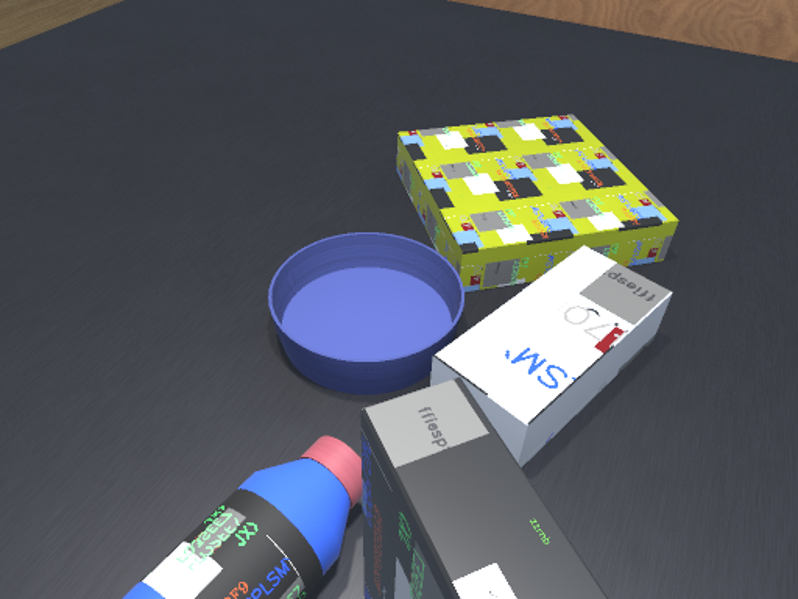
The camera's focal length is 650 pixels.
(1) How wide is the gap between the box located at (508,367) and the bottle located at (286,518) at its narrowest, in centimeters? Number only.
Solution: 6.1
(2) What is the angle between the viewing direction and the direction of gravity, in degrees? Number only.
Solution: 48
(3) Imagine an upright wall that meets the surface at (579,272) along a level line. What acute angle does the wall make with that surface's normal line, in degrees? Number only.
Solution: 0
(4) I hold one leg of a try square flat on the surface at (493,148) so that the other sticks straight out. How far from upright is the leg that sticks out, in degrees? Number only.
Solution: 0
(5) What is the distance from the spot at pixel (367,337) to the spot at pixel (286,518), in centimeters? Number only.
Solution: 13.8
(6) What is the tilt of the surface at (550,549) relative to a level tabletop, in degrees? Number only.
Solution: 0
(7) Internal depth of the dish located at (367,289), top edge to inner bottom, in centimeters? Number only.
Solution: 2.3
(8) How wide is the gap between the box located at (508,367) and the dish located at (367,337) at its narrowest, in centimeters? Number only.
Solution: 0.9
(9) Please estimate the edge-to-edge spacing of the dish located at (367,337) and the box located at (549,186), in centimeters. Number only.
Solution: 1.0
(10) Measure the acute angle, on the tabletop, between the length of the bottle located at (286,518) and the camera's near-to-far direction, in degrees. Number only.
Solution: 35
